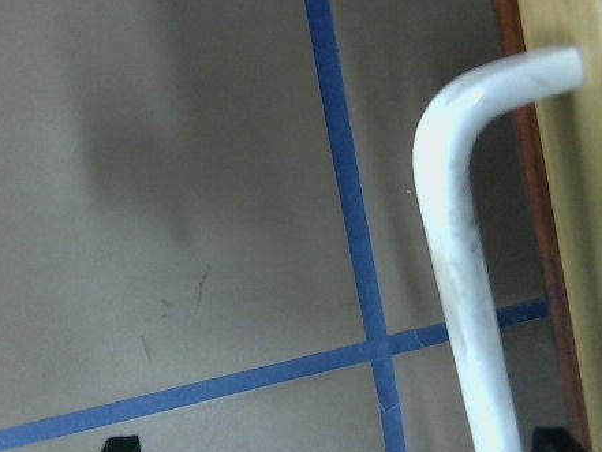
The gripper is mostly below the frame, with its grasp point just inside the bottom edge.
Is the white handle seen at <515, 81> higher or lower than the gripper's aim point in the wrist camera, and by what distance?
90 mm up.
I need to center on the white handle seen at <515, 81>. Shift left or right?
Right.
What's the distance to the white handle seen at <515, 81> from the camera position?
143 mm.
